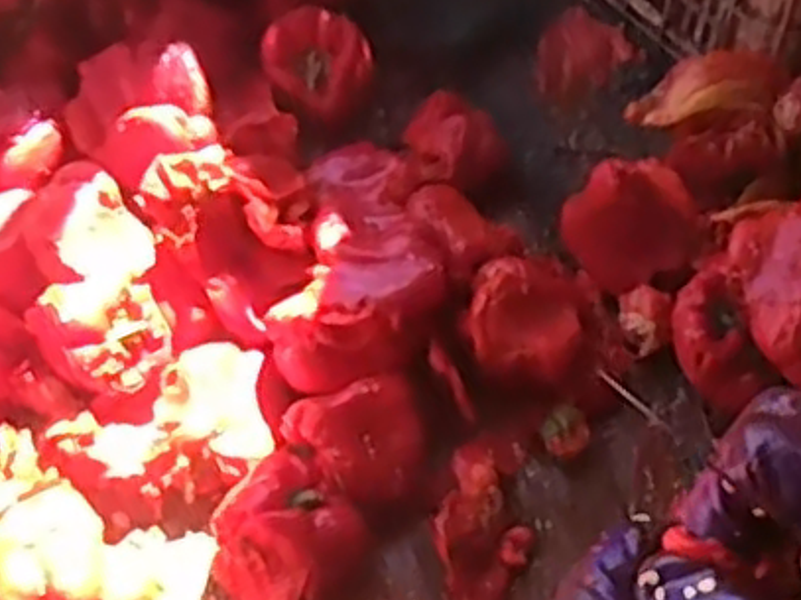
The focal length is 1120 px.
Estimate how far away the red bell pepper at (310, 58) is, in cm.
100.2
